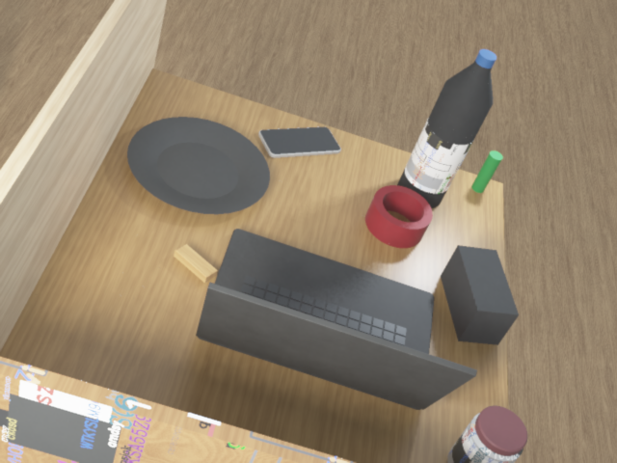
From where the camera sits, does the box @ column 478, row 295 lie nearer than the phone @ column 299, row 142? Yes
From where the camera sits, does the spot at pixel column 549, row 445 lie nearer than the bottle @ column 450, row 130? No
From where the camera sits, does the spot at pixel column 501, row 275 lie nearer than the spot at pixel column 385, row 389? No
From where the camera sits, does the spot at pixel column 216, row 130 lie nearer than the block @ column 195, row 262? No
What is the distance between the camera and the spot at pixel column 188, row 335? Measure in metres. The spot at pixel column 188, row 335 sits about 1.25 metres away.
